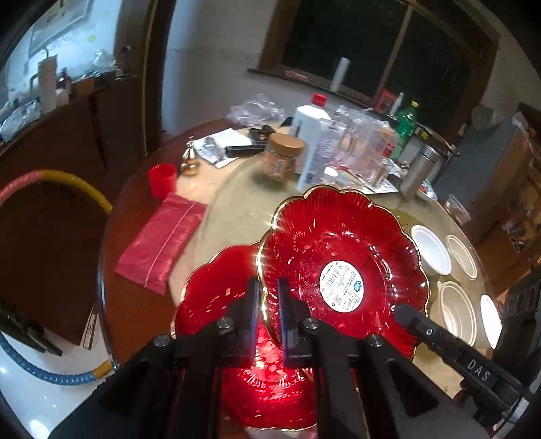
What's farther from the viewpoint: point x=227, y=213 or point x=393, y=197?
Options: point x=227, y=213 | point x=393, y=197
point x=393, y=197

How far does point x=313, y=348 lie from the point of view of this shot?
Options: 4 centimetres | 7 centimetres | 12 centimetres | 20 centimetres
7 centimetres

depth from camera for point x=193, y=202
Options: 23 centimetres | 51 centimetres | 74 centimetres | 34 centimetres
34 centimetres

What is the depth value of point x=410, y=81?
Options: 64 centimetres | 108 centimetres
108 centimetres

What's the distance from my viewpoint to point x=305, y=109?
Options: 22 centimetres | 36 centimetres
36 centimetres

